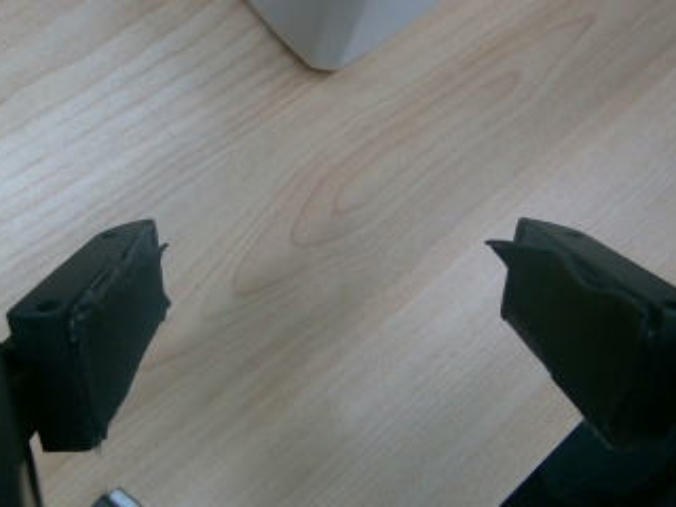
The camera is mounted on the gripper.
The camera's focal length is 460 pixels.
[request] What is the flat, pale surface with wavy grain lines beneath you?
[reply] It is a wood-grain surface, such as a tabletop.
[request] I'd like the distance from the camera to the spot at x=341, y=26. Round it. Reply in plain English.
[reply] Depth: 16 centimeters.
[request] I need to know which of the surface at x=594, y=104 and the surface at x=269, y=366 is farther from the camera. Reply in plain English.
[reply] It would be the surface at x=594, y=104.
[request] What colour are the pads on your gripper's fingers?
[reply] Black
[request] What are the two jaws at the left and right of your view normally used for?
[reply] Gripping and holding objects
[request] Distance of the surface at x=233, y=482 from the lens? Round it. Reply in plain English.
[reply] Roughly 17 centimeters.
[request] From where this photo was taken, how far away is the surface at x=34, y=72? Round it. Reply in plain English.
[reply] Maybe 17 centimeters.
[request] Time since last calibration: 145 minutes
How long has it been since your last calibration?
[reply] It has been 145 minutes since the last calibration.
